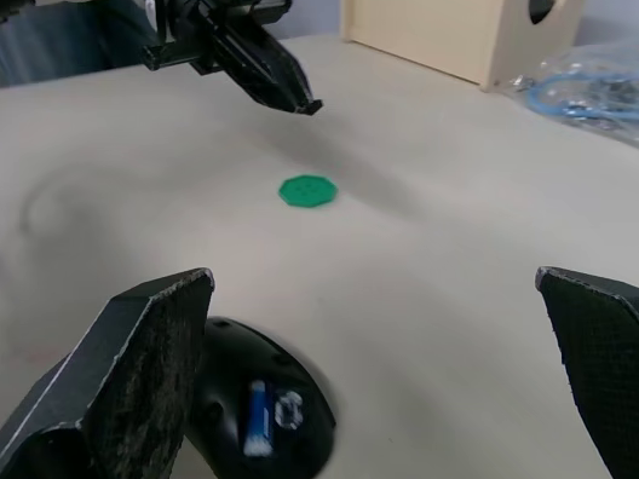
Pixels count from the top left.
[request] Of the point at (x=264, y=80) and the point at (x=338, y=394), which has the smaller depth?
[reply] That's the point at (x=338, y=394).
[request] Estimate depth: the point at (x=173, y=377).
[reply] Roughly 3.0 inches.
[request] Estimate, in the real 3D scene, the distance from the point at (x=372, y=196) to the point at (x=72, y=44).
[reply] About 27.6 inches, straight-line.
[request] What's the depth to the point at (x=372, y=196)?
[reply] That's 15.2 inches.
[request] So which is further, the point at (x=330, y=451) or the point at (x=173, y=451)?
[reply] the point at (x=330, y=451)
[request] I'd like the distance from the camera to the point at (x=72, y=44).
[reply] It's roughly 31.8 inches from the lens.
